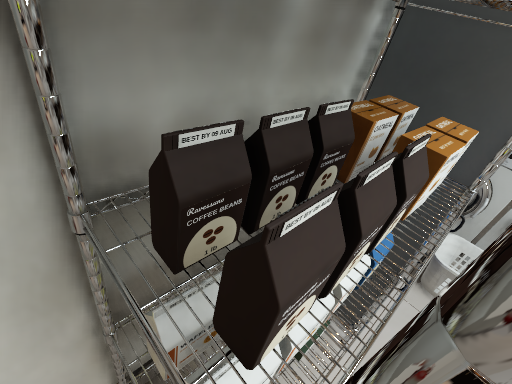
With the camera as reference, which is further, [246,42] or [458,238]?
[458,238]

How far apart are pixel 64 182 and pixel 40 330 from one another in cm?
38.8

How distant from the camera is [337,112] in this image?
497 millimetres

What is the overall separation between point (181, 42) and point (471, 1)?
0.70 meters

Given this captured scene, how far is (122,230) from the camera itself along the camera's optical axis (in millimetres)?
568

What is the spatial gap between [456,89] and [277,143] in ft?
2.37

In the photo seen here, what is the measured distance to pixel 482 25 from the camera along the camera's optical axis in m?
0.72

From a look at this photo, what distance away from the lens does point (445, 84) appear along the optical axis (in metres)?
0.81

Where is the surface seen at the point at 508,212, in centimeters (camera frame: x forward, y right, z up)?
(172.4, 158.8, -12.9)

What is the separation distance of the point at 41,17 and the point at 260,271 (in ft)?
1.10

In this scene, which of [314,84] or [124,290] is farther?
[314,84]

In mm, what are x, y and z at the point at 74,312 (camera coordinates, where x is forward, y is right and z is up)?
(605, -400, -266)

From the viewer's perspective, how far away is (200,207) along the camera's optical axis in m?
0.32

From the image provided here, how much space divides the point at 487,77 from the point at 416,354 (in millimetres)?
961

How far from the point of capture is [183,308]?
54.2 centimetres

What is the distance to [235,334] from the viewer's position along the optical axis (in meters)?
0.29

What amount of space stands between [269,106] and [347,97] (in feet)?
1.27

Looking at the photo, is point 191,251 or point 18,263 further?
point 18,263

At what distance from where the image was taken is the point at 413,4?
74.3 cm

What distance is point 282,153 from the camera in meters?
0.40

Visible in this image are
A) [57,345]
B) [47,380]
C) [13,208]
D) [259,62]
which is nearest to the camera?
[13,208]

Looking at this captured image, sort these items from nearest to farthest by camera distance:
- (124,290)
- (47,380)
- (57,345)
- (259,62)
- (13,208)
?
(124,290) < (13,208) < (259,62) < (57,345) < (47,380)

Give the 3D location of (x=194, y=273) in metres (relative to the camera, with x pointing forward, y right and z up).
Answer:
(0.874, -0.196, -0.260)
